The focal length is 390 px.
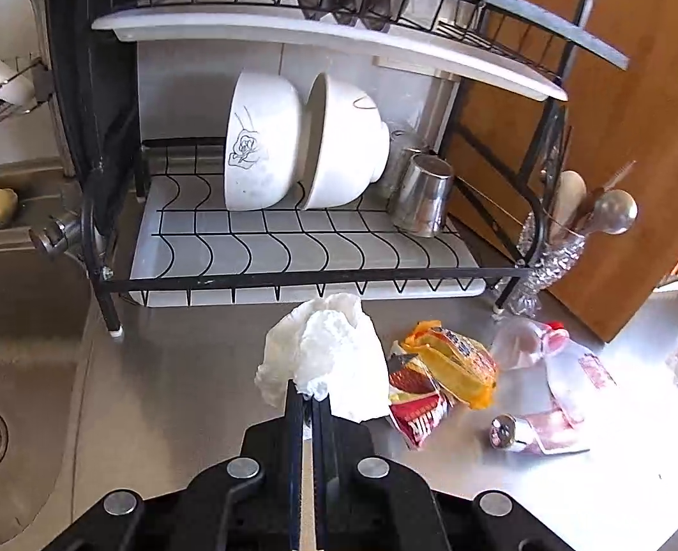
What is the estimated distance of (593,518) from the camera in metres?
0.257

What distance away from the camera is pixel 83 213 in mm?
241

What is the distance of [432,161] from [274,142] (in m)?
0.183

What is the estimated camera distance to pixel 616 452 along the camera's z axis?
1.028 feet

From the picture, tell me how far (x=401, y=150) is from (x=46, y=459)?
2.044ft

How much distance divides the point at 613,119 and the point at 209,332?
0.484 metres

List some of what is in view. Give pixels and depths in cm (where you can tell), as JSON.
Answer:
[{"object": "steel counter", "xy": [596, 494], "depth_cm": 27.6}, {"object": "crushed plastic bottle", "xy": [574, 366]}]

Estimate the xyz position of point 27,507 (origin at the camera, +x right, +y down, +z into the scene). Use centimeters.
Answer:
(-40.9, 30.7, 32.8)

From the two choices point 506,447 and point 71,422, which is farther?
point 506,447

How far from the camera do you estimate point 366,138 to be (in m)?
0.366

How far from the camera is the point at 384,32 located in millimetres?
224

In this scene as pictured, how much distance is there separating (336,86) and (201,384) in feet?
0.978

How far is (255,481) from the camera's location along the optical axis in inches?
2.85

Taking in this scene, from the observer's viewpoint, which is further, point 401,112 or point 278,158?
point 401,112

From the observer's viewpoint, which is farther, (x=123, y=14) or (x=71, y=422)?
(x=71, y=422)

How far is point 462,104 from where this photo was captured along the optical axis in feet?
1.566

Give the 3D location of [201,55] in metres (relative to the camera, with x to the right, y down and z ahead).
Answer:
(-0.155, -0.260, 0.389)

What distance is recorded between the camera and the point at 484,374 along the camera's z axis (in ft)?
1.050
